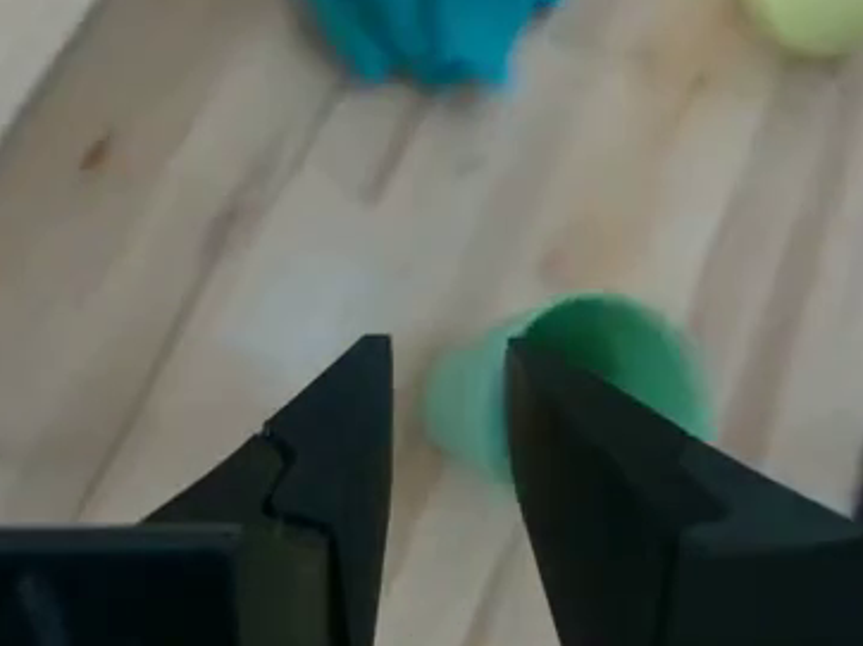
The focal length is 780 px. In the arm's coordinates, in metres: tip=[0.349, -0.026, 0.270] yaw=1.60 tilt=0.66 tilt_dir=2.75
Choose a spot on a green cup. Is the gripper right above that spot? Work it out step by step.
Green cup: at (609, 337)
Spot straight below the gripper: (233, 410)
Error right in the image ~ 0.130 m
Error up in the image ~ 0.025 m
Image right, in the arm's axes = (cos(yaw), sin(yaw)) = (cos(1.60), sin(1.60)) = (-0.029, 1.000)
Image up, in the arm's axes = (-sin(yaw), cos(yaw)) = (-1.000, -0.029)
Move = error right * image right + error up * image up = 0.130 * (-0.029, 1.000) + 0.025 * (-1.000, -0.029) = (-0.029, 0.129) m
New position = tip + move = (0.349, -0.026) + (-0.029, 0.129) = (0.320, 0.103) m
Length of the move = sqrt((-0.029)**2 + 0.129**2) = 0.132 m
Lined up (within 0.02 m)? 0.132 >= 0.02, so no
